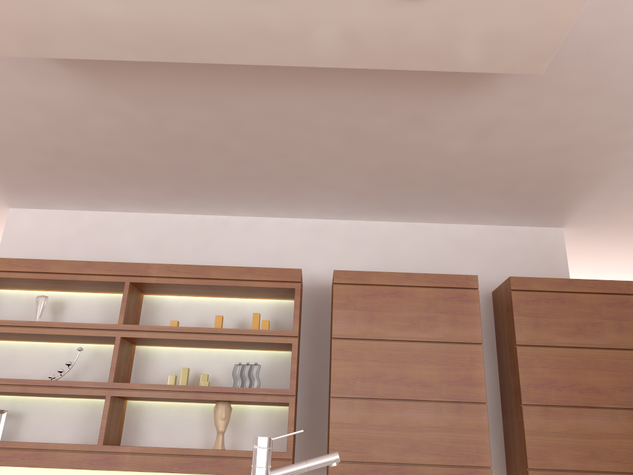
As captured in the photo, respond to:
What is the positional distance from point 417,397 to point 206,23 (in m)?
2.28

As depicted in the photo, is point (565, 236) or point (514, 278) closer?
point (514, 278)

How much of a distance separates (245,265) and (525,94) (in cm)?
213

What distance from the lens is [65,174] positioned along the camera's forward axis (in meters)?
3.44

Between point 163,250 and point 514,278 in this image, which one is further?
point 163,250

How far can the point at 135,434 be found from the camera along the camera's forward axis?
3353 millimetres

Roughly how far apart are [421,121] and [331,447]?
72.1 inches

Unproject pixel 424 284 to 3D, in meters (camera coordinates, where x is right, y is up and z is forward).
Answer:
(0.67, -0.29, 3.40)

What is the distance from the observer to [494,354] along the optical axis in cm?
361

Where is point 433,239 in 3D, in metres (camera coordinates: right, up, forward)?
(0.83, -0.01, 3.90)

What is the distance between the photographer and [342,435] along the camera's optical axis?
3076mm

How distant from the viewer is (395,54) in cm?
209

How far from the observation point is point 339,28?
1970 mm

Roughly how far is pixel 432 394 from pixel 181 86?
7.06 ft

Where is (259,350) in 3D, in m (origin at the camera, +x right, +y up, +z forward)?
(-0.37, -0.73, 3.54)

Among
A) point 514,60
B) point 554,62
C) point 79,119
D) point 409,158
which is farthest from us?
point 409,158

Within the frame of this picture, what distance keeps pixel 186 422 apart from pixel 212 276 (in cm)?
91

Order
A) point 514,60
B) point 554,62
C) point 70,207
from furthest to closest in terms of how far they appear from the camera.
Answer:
point 70,207 > point 554,62 > point 514,60

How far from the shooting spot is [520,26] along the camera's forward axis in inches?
75.8

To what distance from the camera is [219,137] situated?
2.96 meters

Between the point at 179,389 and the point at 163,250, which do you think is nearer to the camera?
the point at 179,389

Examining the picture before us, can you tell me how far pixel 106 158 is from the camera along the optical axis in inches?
127

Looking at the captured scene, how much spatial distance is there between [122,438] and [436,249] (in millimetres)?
2387
